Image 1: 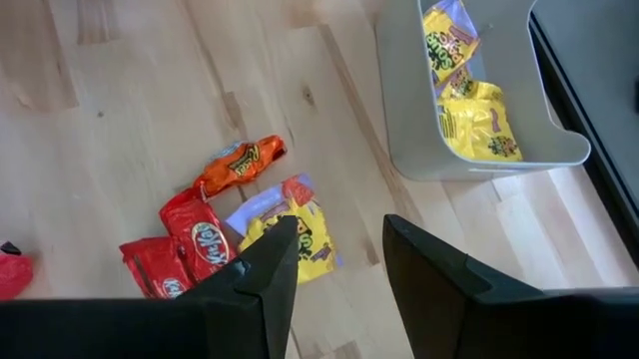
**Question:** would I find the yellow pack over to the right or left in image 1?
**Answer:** right

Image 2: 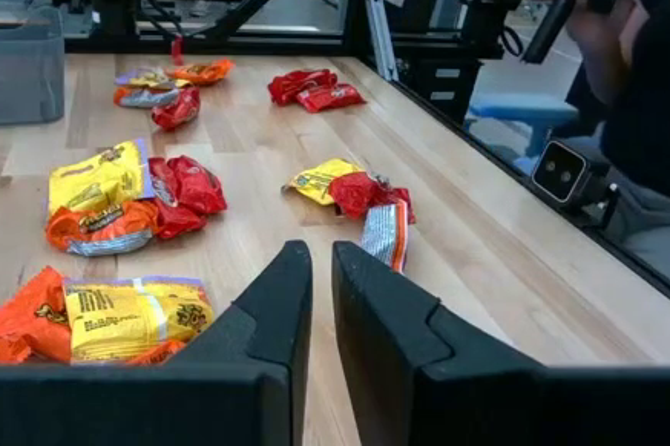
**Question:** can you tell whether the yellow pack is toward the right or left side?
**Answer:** left

